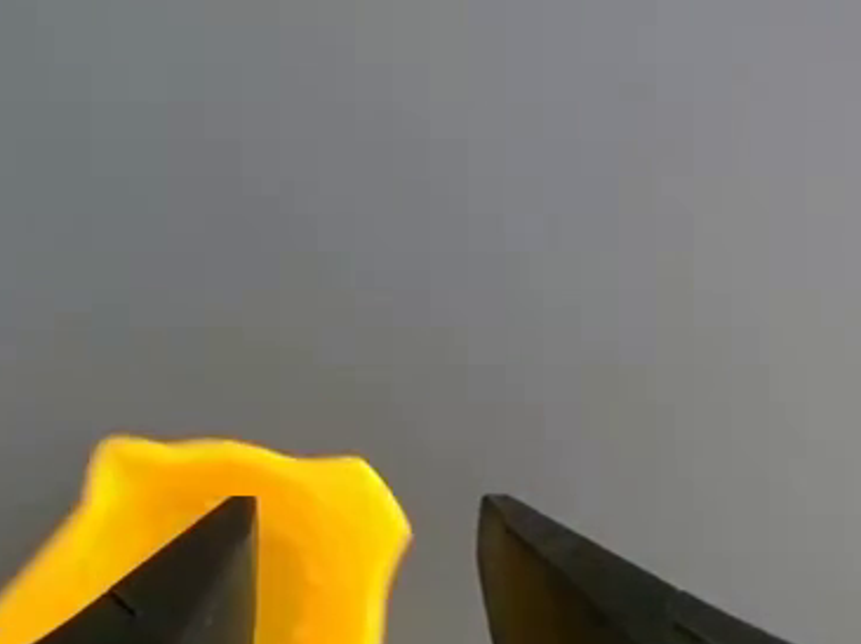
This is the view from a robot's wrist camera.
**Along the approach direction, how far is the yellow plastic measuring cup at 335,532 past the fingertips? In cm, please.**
0.6 cm.

